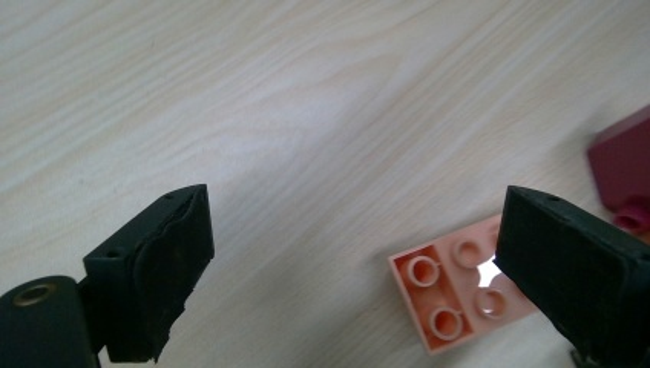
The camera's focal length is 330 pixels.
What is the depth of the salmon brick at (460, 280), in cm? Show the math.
Physical size ≈ 3.4 cm
Edges: (443, 237), (482, 333)
Size in the image = √((482 - 443)² + (333 - 237)²) = 104 px
Depth = focal length · physical size / size in the image = 330 · 3.4 / 104 = 10.8 cm
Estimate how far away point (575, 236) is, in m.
0.069
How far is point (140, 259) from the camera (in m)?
0.063
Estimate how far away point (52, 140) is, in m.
0.144
